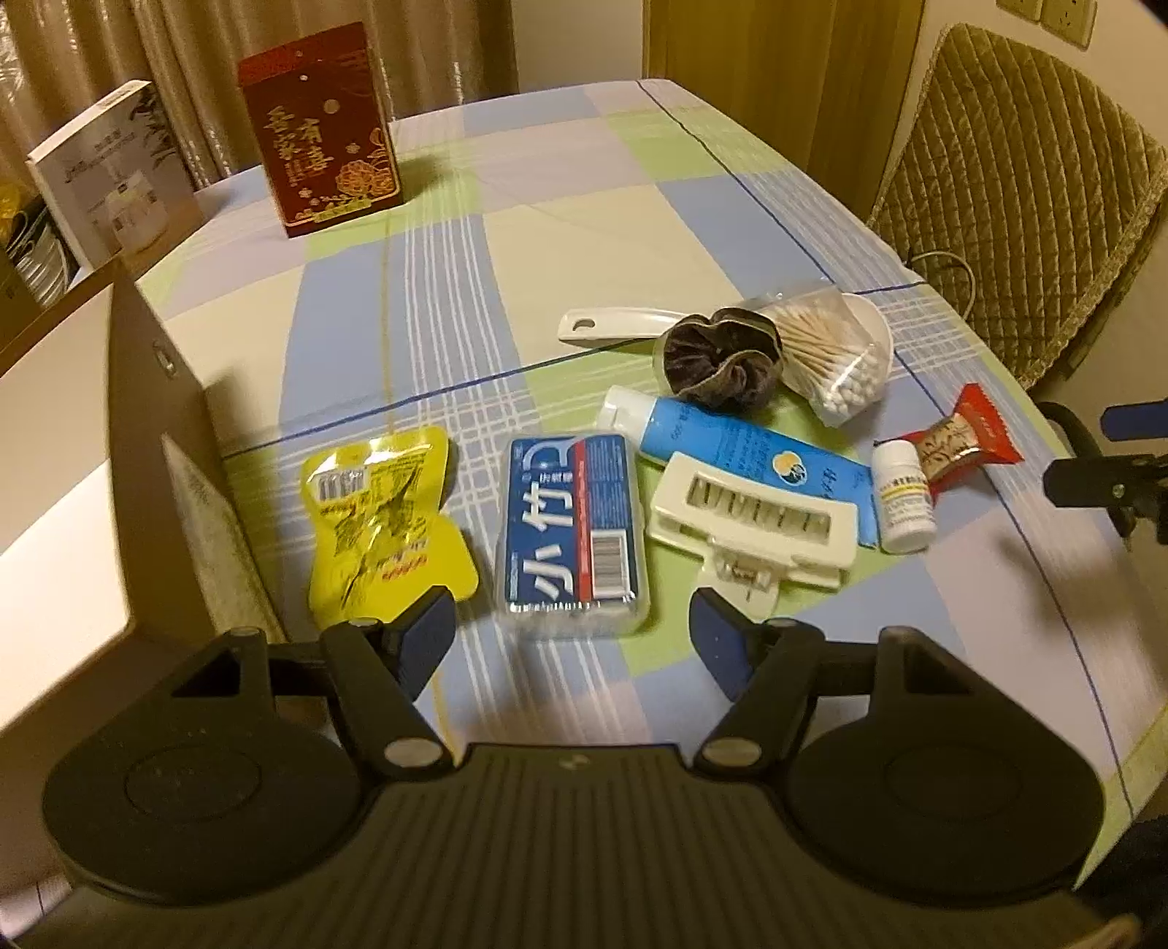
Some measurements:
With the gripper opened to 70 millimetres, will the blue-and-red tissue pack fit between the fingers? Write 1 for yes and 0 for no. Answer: 1
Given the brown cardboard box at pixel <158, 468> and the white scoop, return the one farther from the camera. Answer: the white scoop
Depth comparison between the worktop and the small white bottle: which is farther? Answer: the worktop
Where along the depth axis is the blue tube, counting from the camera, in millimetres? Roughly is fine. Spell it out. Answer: two hundred thirty-two millimetres
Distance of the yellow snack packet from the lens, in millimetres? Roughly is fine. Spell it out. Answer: two hundred nineteen millimetres
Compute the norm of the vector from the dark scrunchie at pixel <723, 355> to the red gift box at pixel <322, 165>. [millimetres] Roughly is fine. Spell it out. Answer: three hundred forty-three millimetres
